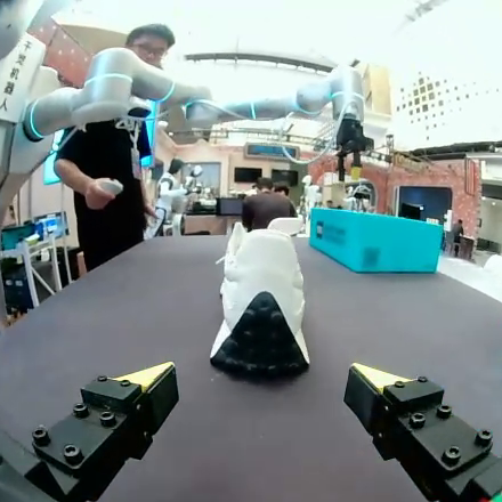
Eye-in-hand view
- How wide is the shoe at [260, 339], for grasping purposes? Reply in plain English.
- 6.8 centimetres, roughly.
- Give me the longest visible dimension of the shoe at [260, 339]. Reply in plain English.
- I'd guess 12.1 centimetres.
